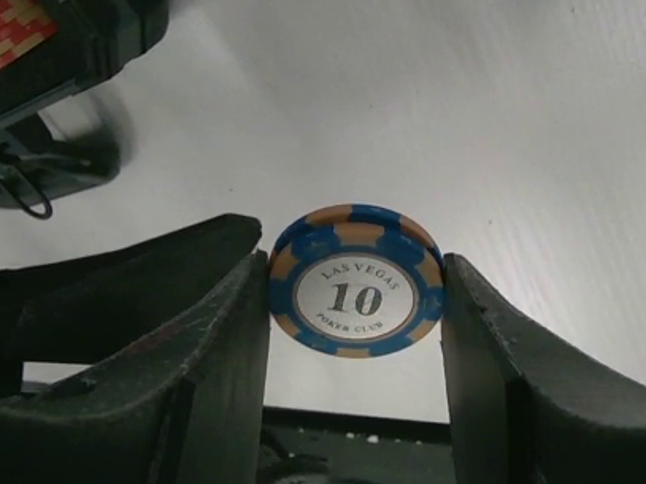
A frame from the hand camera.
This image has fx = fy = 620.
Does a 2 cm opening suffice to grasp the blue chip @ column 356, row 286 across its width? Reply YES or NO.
NO

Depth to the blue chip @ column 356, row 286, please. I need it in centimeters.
13.4 cm

